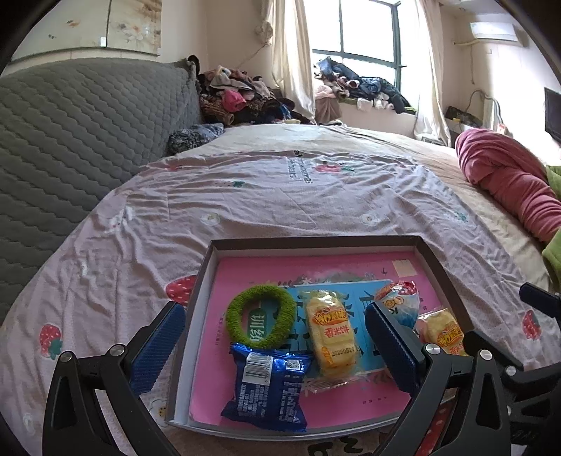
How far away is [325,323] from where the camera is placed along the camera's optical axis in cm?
18.4

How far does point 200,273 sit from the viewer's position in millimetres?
237

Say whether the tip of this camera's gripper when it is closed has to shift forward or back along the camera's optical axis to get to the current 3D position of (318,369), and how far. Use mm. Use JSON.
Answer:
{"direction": "forward", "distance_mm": 36}

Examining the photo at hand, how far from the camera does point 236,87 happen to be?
1371mm

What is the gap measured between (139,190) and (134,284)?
336 mm

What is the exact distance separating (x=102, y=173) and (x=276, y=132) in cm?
86.3

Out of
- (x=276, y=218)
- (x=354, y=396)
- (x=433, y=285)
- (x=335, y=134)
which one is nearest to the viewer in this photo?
(x=354, y=396)

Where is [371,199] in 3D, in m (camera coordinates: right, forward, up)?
(0.187, 0.398, 0.083)

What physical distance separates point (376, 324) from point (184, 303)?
21.8 cm

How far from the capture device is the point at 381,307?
0.099 metres

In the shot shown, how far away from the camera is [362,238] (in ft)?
0.925

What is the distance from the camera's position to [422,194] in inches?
16.79

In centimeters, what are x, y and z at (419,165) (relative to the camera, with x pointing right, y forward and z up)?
(51.5, 62.7, 27.3)

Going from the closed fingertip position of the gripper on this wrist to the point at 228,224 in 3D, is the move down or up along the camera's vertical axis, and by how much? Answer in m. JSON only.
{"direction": "up", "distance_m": 0.061}

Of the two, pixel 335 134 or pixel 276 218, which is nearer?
pixel 276 218

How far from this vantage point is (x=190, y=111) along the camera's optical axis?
3.658ft

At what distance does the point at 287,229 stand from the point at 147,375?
280 millimetres

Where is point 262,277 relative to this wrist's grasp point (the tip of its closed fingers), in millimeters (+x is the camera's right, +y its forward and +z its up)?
(-18, 136, -12)

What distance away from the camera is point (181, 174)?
0.539m

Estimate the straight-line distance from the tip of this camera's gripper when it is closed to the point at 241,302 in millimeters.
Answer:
99

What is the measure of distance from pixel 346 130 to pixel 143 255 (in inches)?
49.04

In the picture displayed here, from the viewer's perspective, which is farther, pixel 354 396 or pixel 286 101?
pixel 286 101

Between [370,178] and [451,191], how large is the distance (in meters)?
0.251

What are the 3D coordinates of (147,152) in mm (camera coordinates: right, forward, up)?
(-552, 748, 376)

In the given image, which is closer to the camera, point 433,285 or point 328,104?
point 433,285

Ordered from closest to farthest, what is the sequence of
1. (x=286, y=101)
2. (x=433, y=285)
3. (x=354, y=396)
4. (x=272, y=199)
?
(x=354, y=396) < (x=433, y=285) < (x=272, y=199) < (x=286, y=101)

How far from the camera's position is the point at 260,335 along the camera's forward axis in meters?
0.207
